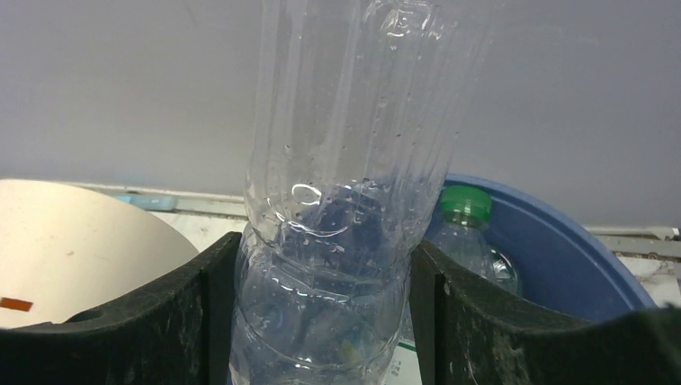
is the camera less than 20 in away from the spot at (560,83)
yes
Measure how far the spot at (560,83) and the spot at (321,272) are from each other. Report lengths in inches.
11.2
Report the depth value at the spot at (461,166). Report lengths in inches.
17.5
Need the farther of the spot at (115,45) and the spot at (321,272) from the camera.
spot at (115,45)
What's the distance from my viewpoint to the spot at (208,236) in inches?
23.1
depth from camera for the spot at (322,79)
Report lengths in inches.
5.7
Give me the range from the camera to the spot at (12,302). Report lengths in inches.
11.6
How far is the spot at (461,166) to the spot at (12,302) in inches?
17.0
